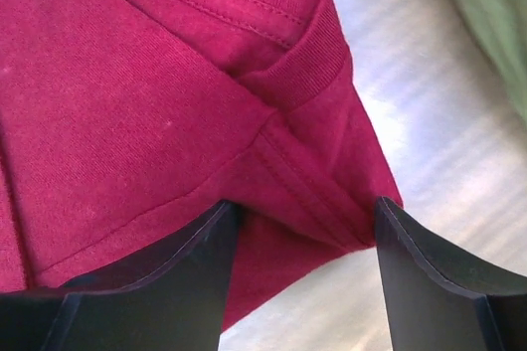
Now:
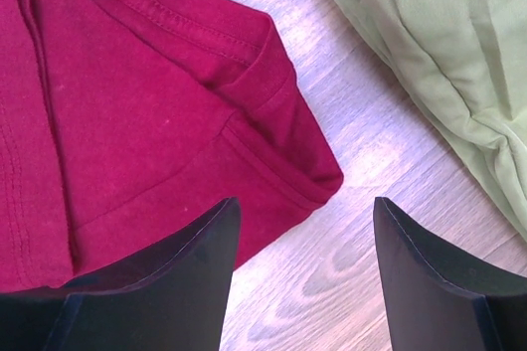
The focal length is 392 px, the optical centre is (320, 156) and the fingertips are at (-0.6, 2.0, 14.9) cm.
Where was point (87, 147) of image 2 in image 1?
[48, 160]
